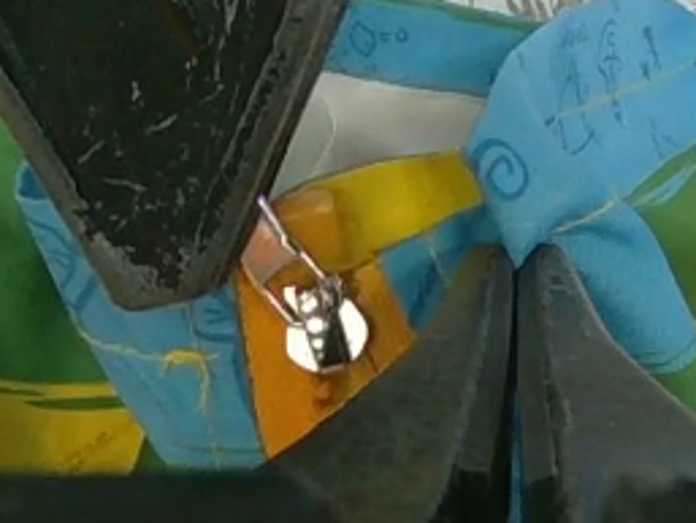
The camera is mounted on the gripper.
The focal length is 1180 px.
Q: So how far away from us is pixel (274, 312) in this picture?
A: The depth of pixel (274, 312) is 14.9 cm.
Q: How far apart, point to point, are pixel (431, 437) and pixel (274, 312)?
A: The straight-line distance between pixel (431, 437) and pixel (274, 312) is 6.3 cm.
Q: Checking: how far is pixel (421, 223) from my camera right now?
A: The distance from the camera to pixel (421, 223) is 15.0 cm.
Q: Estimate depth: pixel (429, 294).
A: The camera sees pixel (429, 294) at a depth of 15.0 cm.
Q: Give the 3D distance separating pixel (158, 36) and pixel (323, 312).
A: The segment joining pixel (158, 36) and pixel (323, 312) has a length of 4.2 cm.
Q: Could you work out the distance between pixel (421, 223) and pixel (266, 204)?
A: Pixel (421, 223) and pixel (266, 204) sit about 2.0 cm from each other.
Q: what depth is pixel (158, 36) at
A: The camera's distance to pixel (158, 36) comes out to 12.3 cm.
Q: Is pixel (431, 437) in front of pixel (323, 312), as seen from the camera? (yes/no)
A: Yes.
